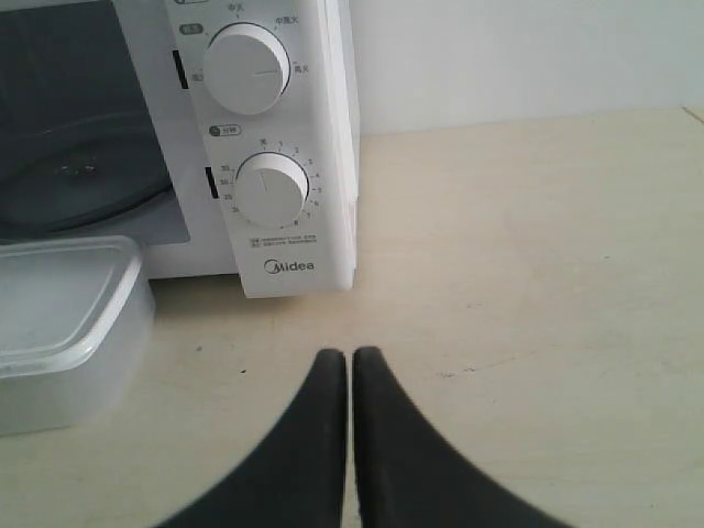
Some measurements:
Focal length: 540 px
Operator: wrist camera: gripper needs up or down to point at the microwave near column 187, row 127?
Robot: Per the wrist feed, pointing the jaws at the microwave near column 187, row 127 needs a move up.
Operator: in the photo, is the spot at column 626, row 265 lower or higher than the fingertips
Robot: The spot at column 626, row 265 is higher in the photo.
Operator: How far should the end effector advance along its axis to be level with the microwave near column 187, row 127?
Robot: Projected onto the approach axis, the distance from the fingertips to the microwave near column 187, row 127 comes to 239 millimeters.
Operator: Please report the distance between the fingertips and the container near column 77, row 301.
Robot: Straight-line range from the fingertips to the container near column 77, row 301: 294 millimeters.
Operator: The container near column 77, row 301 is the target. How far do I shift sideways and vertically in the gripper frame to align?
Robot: To line the gripper up with the container near column 77, row 301 in its own frame, it should move 175 millimeters left and 87 millimeters down.
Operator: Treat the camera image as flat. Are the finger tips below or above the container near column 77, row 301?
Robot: In the camera image, the finger tips are below the container near column 77, row 301.
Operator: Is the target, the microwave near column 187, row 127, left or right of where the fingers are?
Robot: Measured against the claw, the microwave near column 187, row 127 lies left.
